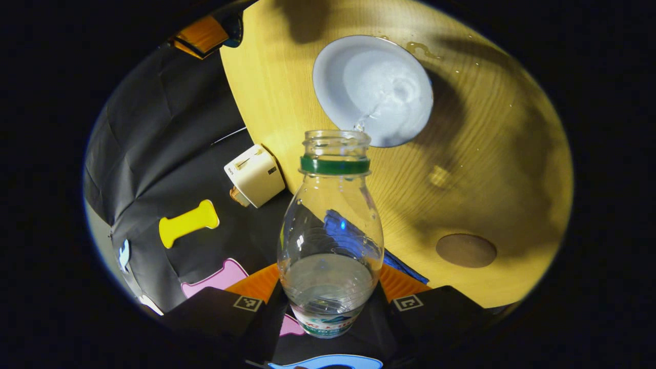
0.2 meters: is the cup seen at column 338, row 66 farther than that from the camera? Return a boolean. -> false
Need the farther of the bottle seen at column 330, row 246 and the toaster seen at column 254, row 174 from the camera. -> the toaster
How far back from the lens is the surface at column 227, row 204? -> ~0.513 meters
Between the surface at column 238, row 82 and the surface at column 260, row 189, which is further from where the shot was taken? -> the surface at column 260, row 189
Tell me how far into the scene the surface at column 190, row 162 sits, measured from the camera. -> ~0.489 meters
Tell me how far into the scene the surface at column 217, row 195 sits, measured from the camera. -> ~0.506 meters
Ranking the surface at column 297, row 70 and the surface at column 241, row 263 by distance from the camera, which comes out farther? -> the surface at column 241, row 263
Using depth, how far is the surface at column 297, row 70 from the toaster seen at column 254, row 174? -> ~0.370 meters
